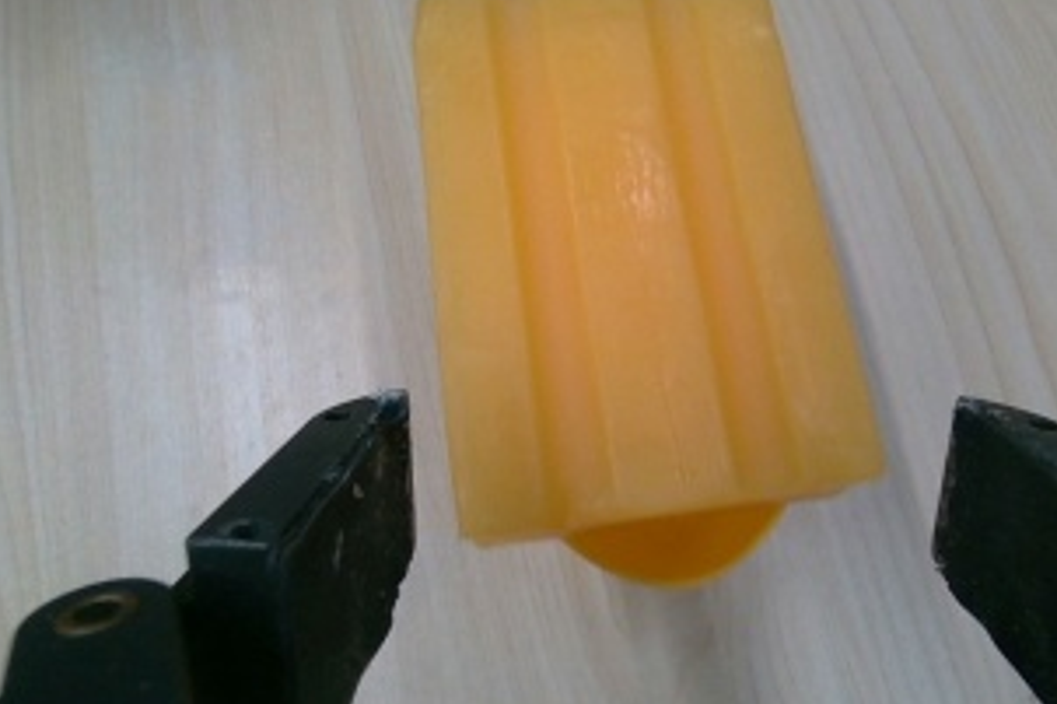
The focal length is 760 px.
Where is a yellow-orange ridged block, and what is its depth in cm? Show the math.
Location: (656, 397)
Edge pixels: (438, 298), (831, 258)
Size in the image = sqrt((831 - 438)^2 + (298 - 258)^2) = 395 px
True size ≈ 6.9 cm
Depth = focal length * true size / size in the image = 760 * 6.9 / 395 = 13.3 cm
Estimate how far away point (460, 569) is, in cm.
20.2
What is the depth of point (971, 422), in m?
0.090
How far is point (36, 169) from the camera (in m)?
0.233
